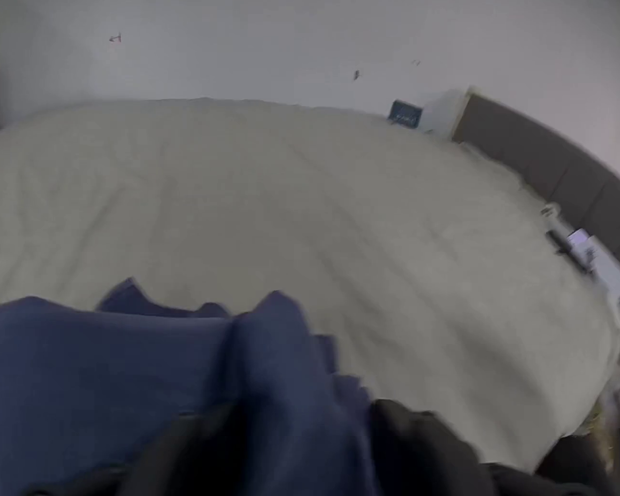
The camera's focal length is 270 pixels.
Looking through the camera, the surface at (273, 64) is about 0.917 metres away.
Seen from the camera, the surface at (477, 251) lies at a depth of 0.346 metres.
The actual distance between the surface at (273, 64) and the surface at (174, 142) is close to 0.783 metres.
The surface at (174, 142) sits 0.372 metres from the camera.
